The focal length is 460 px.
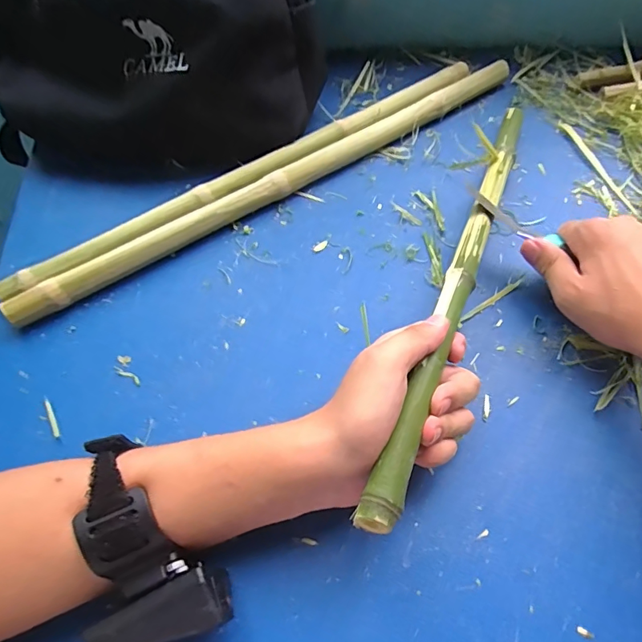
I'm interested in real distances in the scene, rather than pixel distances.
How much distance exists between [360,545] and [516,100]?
1.532ft

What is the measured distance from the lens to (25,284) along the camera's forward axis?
1.240 feet

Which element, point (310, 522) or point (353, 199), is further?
point (353, 199)

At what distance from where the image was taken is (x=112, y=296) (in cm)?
39.0

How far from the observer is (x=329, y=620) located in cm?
25.5

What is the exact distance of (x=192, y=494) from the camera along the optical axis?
23.7 cm

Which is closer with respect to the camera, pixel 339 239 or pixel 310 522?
pixel 310 522

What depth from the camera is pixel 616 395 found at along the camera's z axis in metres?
0.312

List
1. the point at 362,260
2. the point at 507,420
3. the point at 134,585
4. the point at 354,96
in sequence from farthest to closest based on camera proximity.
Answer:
1. the point at 354,96
2. the point at 362,260
3. the point at 507,420
4. the point at 134,585

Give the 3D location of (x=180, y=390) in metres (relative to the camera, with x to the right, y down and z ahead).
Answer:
(-0.100, 0.054, 0.343)

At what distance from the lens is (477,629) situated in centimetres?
24.2

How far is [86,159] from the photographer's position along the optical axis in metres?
0.458

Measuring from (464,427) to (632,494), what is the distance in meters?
0.131

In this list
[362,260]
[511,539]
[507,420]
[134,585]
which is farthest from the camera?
[362,260]

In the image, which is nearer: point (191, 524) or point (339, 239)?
point (191, 524)

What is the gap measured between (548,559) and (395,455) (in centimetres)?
13.2

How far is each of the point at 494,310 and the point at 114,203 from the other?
35.9 cm

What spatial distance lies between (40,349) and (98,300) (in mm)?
55

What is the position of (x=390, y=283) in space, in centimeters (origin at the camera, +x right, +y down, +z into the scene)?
(6.1, -2.9, 38.4)

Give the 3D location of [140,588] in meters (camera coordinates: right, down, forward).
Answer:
(-0.094, 0.142, 0.237)

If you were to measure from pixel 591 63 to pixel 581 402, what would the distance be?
41.2cm

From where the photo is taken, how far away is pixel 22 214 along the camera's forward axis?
43.8 cm

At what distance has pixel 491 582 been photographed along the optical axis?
25.5cm
